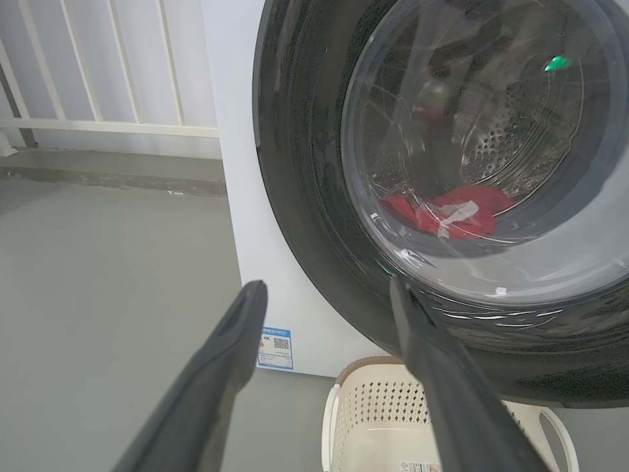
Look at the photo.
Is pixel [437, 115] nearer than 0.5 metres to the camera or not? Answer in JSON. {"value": true}
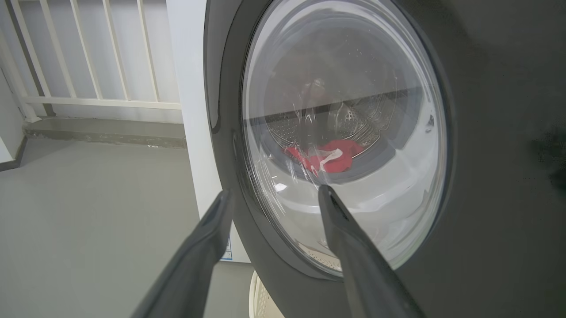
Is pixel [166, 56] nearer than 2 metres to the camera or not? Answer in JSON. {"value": true}
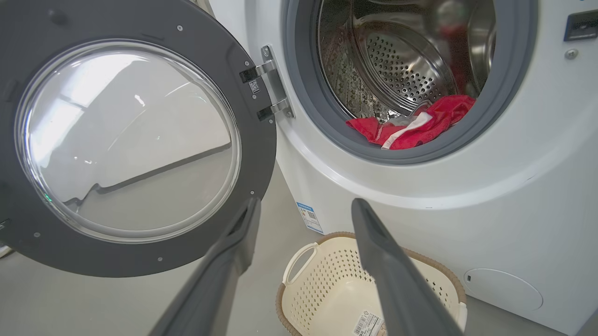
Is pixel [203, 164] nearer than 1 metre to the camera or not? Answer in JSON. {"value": true}
